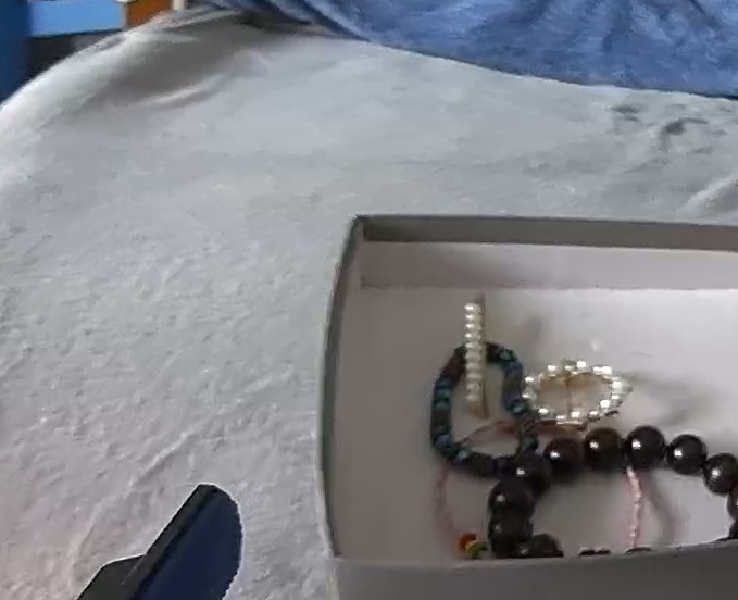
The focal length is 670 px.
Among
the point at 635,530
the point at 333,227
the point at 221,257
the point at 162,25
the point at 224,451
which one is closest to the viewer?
the point at 635,530

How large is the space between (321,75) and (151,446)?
1.884 ft

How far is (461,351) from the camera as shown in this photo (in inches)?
10.36

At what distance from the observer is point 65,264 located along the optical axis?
12.76 inches

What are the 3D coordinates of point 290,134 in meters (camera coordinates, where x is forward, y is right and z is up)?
(0.525, -0.066, 0.131)

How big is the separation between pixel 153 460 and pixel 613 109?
610 mm

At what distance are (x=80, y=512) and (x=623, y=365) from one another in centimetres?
21.4

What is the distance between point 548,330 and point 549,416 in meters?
0.07

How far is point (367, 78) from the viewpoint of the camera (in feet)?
2.31

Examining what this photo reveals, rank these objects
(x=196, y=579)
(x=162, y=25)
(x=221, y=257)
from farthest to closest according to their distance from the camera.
(x=162, y=25) → (x=221, y=257) → (x=196, y=579)

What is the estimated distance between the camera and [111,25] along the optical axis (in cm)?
159.6

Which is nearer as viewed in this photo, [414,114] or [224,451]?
[224,451]

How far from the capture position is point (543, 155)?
50.1cm

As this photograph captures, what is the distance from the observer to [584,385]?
0.25 m

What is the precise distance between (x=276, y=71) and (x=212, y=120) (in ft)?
0.66

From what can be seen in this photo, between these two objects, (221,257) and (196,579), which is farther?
(221,257)

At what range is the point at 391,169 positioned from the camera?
0.46 meters

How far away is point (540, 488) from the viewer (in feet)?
0.65

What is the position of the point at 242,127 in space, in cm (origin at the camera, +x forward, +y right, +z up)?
(53.7, -10.8, 14.0)

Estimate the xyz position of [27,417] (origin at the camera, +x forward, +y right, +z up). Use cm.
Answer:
(22.8, -13.2, -4.3)

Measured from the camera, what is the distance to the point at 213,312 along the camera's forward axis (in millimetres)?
296

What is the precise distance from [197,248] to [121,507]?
0.18m

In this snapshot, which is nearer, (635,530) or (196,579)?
(196,579)
